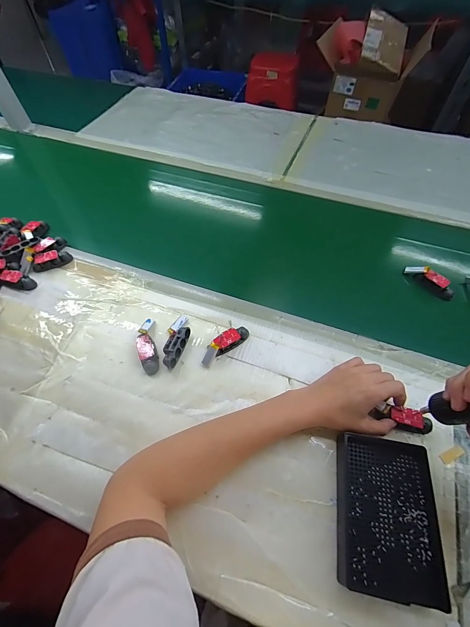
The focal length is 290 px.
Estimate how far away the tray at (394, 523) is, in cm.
30.0
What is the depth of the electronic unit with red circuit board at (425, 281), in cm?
47.6
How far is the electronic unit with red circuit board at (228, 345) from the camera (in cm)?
41.2
